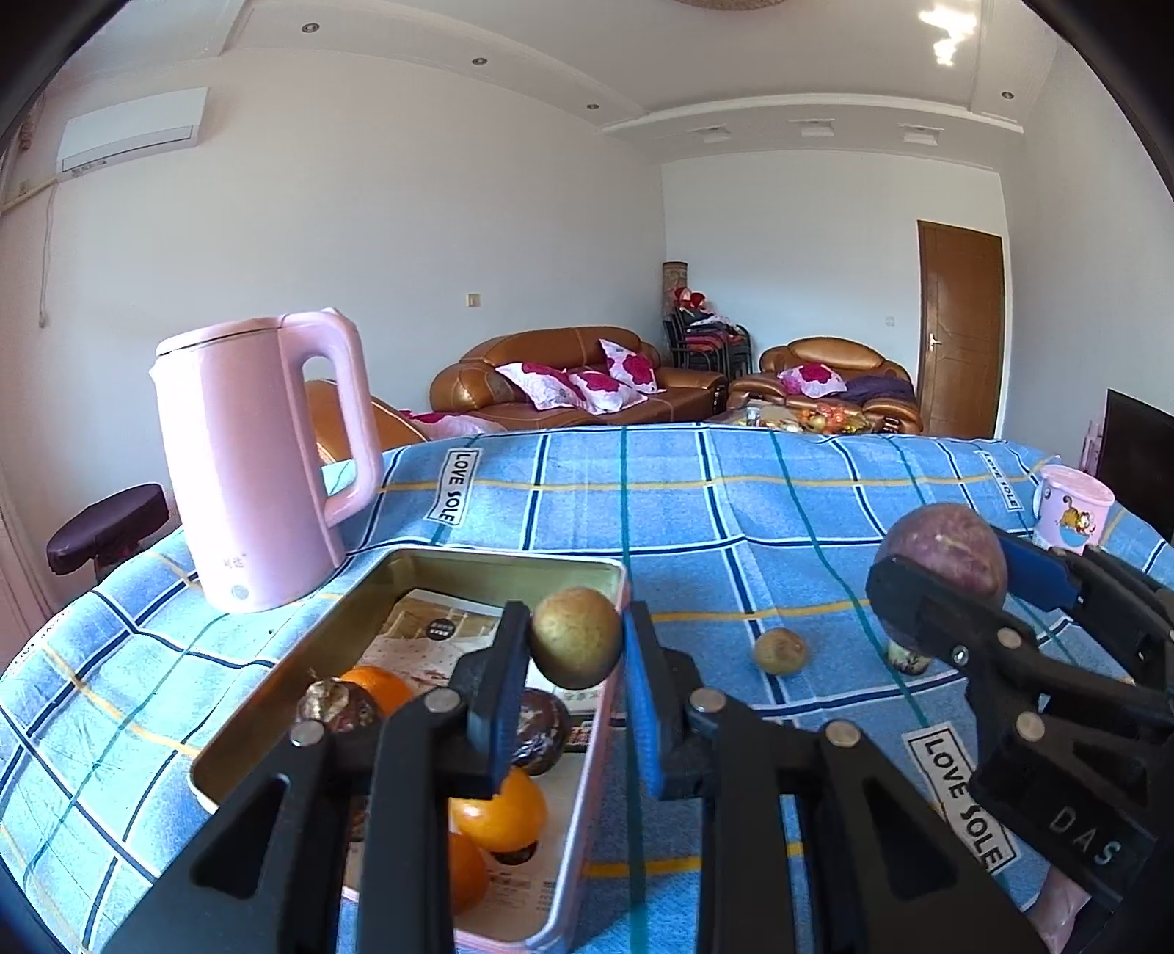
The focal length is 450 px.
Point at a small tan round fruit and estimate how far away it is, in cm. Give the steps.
Position in the image: (577, 643)
Endpoints: (532, 638), (621, 638)
Span in pixels = 621 - 532 = 89 px
Actual span ≈ 2.3 cm
Depth = focal length × actual span / span in pixels = 450 × 2.3 / 89 = 11.6 cm
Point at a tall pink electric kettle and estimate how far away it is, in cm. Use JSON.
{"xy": [258, 514], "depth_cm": 26.9}
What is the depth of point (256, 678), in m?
0.199
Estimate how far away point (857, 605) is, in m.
0.253
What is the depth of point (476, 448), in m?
0.439
